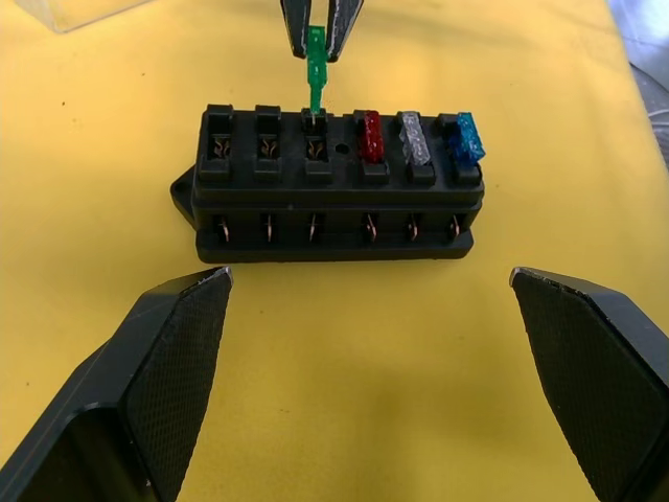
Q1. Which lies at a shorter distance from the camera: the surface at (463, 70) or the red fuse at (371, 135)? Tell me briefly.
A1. The red fuse at (371, 135).

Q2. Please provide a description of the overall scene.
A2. A black fuse box rests on a yellow surface, with red, clear and blue fuses seated in its right-hand slots and the three left-hand slots not yet filled. Narrow dark jaws at the top of the view hold a green fuse over one of the unfilled slots. Two large black textured pieces appear at the lower left and lower right, and part of a transparent container is visible at the upper left.

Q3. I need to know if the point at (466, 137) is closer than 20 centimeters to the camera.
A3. yes

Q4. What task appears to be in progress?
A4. A green fuse is being inserted into a slot of the fuse box.

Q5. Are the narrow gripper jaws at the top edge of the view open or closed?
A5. Closed on a green piece.

